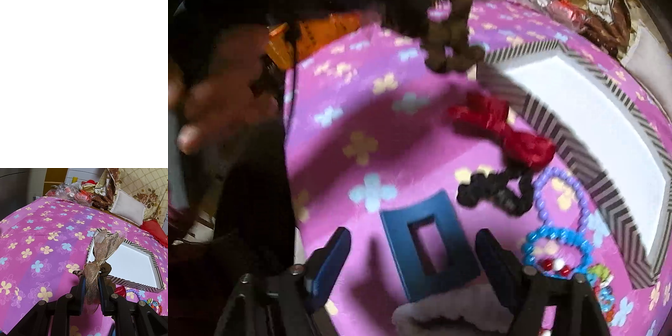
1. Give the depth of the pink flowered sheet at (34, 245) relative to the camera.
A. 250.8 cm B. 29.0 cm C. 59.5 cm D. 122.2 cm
B
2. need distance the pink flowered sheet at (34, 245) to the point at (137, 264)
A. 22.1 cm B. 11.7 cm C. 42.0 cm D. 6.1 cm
C
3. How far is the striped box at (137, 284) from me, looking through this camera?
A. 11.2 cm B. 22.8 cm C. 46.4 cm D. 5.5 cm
B
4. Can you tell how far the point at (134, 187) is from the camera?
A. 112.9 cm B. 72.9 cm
B
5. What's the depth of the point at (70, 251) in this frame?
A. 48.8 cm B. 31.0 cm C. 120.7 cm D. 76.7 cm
B
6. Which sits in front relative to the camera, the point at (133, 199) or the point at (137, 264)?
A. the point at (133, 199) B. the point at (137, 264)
B
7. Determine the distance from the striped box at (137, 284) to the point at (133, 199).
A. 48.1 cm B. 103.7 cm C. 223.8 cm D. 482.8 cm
B
